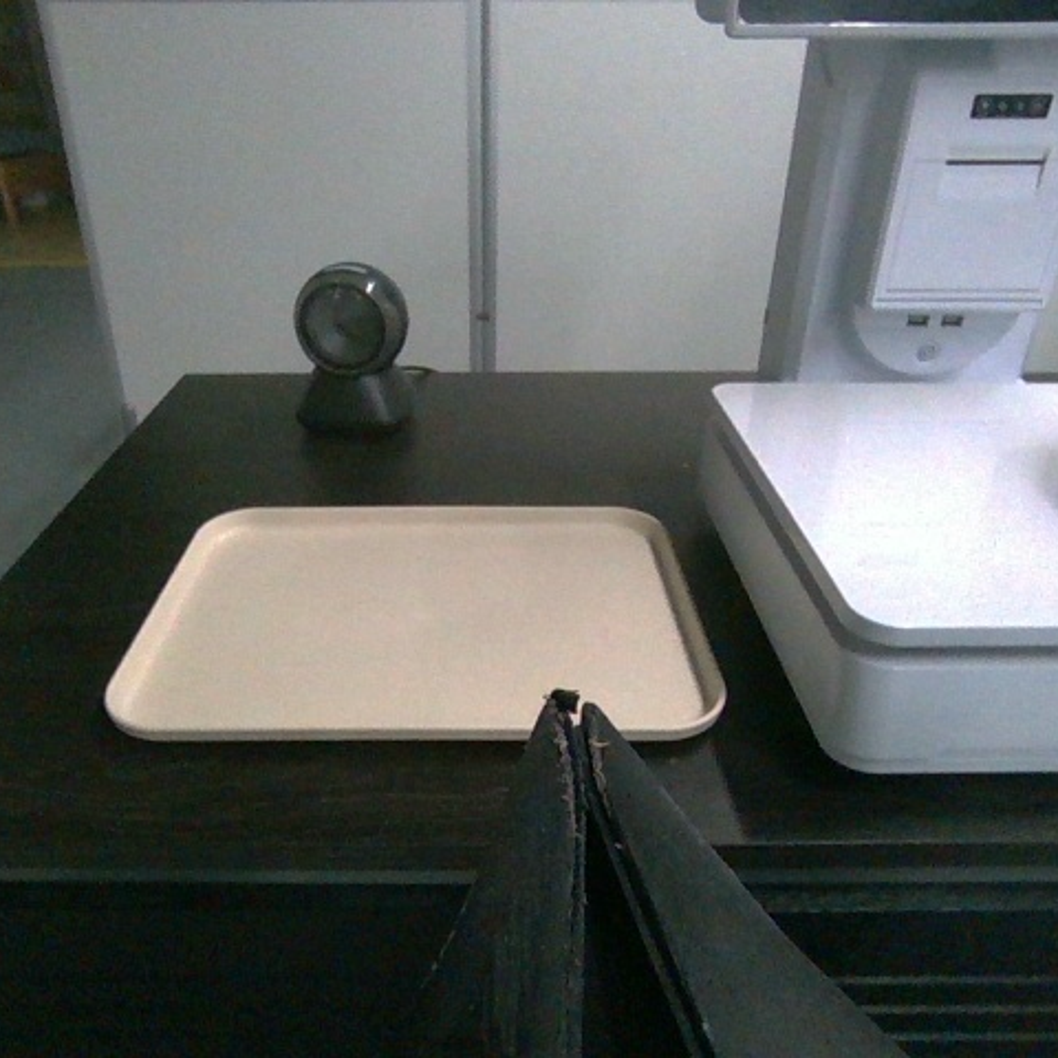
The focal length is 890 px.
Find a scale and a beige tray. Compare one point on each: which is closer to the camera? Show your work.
Scale: pixel (915, 214), depth ≈ 56.7 cm
Beige tray: pixel (303, 622), depth ≈ 50.3 cm
Compare the depths: 50.3 < 56.7
Closer to the camera: beige tray
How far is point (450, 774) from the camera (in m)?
0.400
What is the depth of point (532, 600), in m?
0.516
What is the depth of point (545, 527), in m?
0.589
